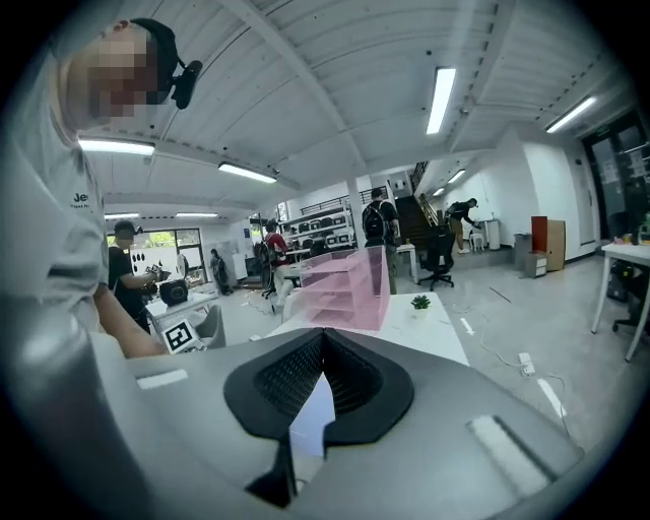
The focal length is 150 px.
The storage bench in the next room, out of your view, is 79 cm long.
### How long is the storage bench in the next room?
79 cm long

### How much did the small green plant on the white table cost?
I can't tell the plant's price from this photo.

### Where along the depth axis is the organizer near (345, 288), counting from the camera?
0.56 meters.

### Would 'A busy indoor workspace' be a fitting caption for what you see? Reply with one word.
Yes

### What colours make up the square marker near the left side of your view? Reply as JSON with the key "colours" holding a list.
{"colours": ["black", "white"]}

